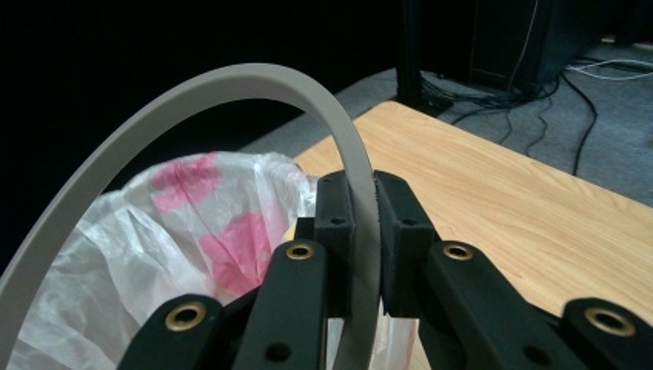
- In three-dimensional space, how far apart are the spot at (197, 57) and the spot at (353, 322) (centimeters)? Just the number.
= 120.8
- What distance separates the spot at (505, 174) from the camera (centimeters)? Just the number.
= 50.3
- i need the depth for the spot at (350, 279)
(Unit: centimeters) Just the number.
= 8.0
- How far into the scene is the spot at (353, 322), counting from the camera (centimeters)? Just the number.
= 8.4
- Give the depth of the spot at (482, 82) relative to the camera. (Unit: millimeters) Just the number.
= 1554
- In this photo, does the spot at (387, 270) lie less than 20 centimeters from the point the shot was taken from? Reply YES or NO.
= YES.
